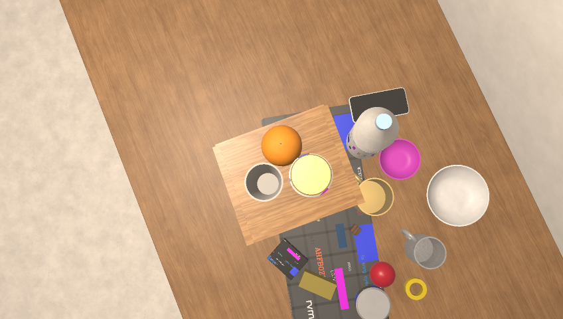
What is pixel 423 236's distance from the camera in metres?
1.05

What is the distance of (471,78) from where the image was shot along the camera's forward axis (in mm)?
1160

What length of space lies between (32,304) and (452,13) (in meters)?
1.99

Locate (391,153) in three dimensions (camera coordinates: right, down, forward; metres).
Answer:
(0.282, -0.016, 1.150)

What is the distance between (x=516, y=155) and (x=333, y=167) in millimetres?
763

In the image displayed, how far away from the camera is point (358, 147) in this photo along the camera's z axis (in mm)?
1005

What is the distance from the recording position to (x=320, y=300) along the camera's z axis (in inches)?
44.50

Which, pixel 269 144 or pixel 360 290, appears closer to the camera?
pixel 269 144

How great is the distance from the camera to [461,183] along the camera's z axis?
3.718 feet

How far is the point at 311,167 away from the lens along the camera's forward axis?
29.76 inches

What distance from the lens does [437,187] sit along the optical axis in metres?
1.13

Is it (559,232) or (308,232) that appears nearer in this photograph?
(308,232)

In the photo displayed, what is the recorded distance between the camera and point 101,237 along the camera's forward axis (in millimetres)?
1929

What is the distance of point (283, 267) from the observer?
1.11 m

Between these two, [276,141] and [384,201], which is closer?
[276,141]

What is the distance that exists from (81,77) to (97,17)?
2.823ft

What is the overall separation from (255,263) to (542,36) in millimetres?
858

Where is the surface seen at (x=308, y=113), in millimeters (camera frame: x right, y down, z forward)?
(53, -90, 887)

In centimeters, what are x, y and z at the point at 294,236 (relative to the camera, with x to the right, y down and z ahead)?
(3.3, 19.6, 114.8)

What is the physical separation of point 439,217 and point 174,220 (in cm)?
66.9

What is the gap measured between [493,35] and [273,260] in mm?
830

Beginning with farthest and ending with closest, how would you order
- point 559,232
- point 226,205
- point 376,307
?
point 559,232, point 226,205, point 376,307

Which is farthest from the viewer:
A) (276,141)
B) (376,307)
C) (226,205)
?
(226,205)
